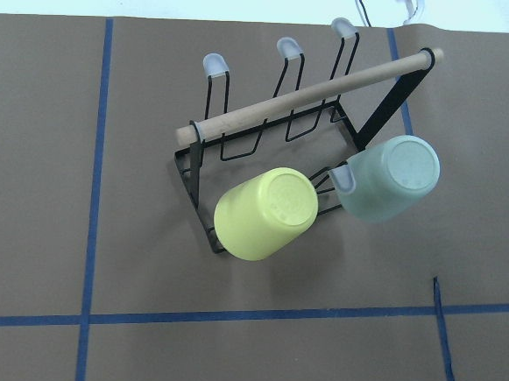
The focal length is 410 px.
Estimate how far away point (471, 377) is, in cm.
45.8
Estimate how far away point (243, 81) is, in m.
0.55
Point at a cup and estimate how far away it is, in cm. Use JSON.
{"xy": [262, 214], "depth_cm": 32.0}
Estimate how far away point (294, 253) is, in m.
0.48
